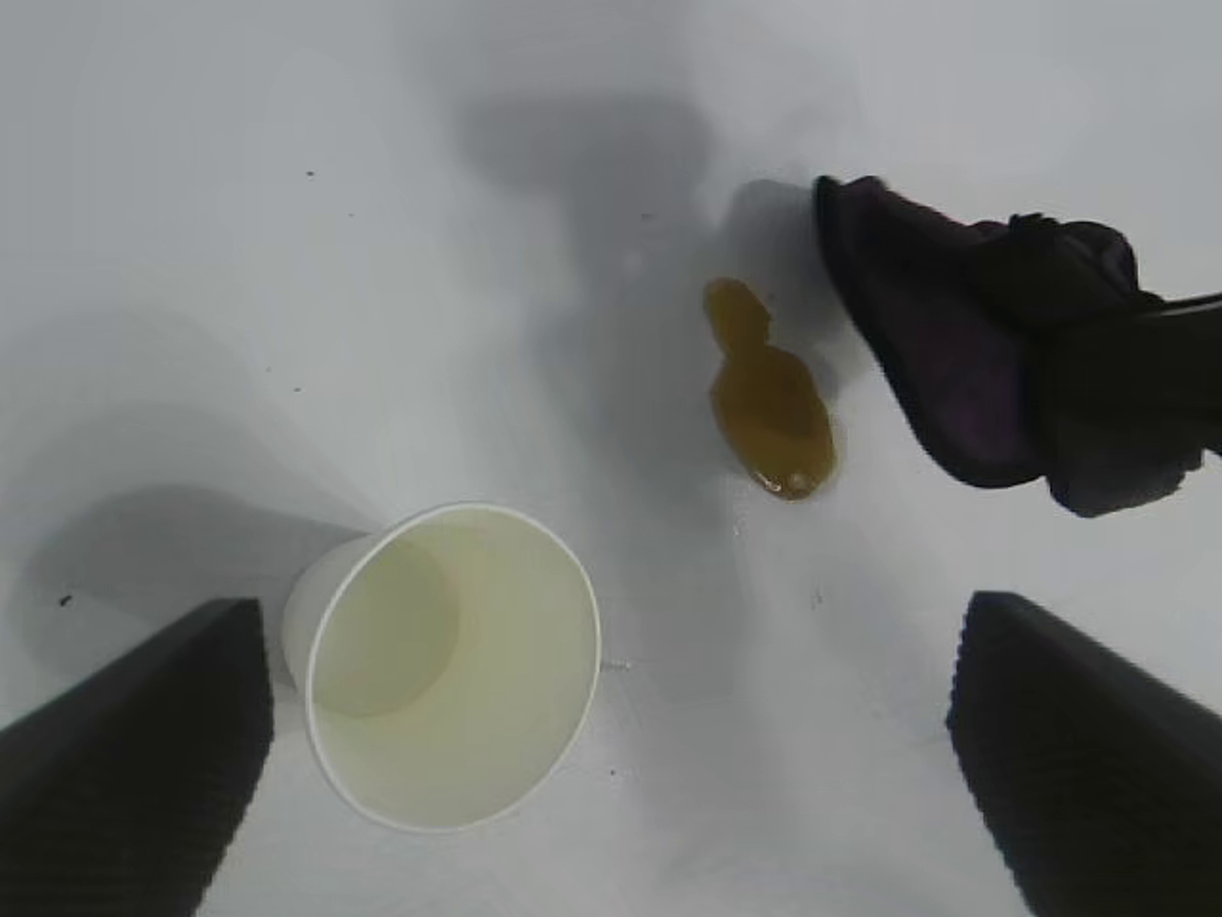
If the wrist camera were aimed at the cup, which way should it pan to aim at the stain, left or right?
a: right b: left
a
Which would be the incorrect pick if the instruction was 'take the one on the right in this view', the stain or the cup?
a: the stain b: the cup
b
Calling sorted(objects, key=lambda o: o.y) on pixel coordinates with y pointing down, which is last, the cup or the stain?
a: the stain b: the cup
b
